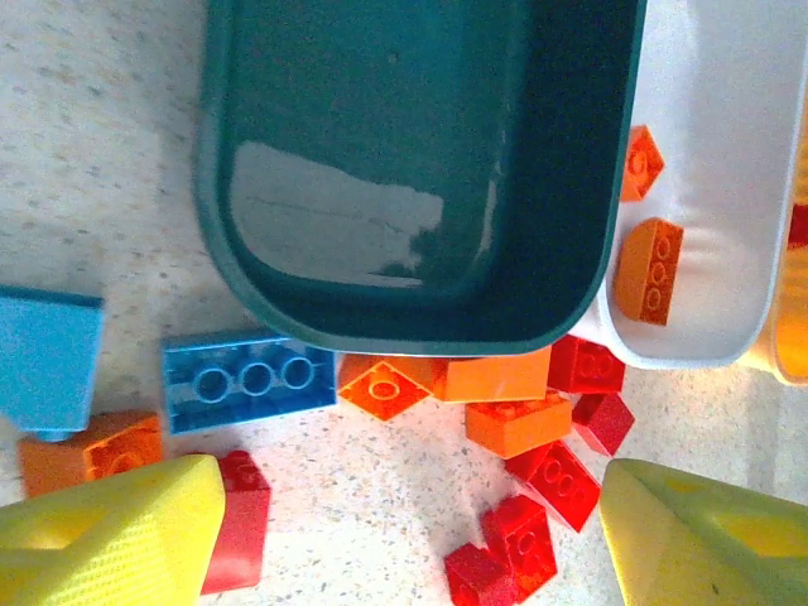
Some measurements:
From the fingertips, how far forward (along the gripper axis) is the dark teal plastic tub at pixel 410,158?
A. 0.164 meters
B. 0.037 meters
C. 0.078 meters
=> A
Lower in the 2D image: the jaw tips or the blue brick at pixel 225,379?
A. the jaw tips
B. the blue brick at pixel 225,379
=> A
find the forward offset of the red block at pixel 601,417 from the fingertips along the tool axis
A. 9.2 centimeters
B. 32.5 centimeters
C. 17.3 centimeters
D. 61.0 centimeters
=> C
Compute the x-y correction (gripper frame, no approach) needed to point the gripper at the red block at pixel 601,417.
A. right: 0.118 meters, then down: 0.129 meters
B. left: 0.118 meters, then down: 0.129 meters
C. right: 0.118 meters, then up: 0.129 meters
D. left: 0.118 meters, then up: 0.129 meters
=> A
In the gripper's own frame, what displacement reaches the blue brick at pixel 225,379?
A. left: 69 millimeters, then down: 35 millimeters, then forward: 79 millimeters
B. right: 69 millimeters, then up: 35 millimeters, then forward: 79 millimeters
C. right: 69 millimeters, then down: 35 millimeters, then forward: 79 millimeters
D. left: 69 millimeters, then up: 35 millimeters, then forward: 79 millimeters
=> A
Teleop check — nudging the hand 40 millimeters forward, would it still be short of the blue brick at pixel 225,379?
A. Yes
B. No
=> A
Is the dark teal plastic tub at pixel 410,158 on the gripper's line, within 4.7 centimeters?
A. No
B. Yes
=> B
